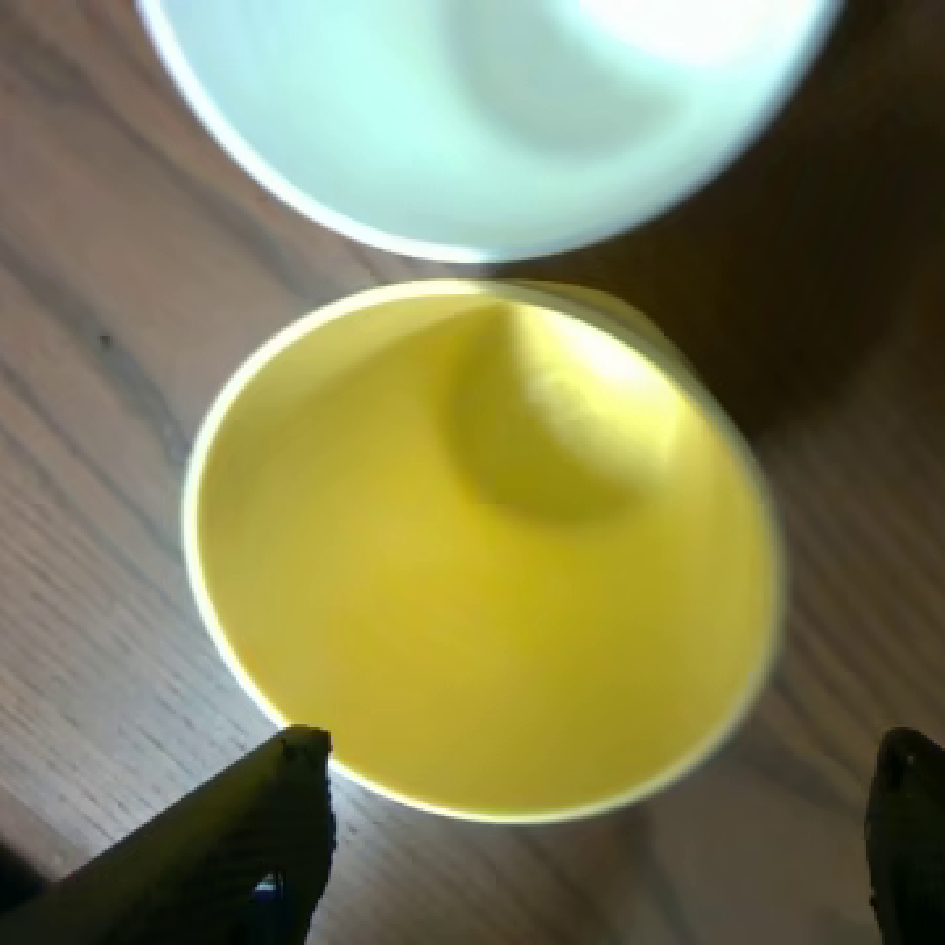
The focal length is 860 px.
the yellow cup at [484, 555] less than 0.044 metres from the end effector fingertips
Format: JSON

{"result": false}

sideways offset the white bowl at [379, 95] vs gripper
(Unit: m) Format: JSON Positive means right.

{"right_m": -0.03}

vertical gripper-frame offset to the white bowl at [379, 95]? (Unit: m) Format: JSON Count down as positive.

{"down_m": -0.07}

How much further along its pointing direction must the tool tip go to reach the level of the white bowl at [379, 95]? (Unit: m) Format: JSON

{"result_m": 0.07}

